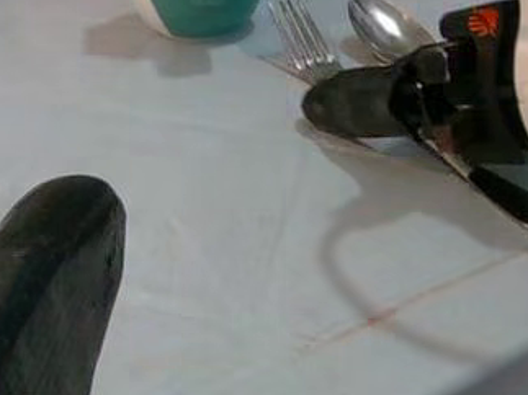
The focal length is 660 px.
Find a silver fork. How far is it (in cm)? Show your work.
Location: (313, 61)
Opposite edges: (284, 47), (319, 29)
Span in pixels = √((319 − 284)² + (47 − 29)²) = 39 px
Real span ≈ 2.2 cm
Distance from the camera = focal length × real span ÷ span in pixels = 660 × 2.2 ÷ 39 = 37.2 cm
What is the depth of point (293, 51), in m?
0.368
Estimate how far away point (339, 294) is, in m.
0.210
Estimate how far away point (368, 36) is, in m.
0.361
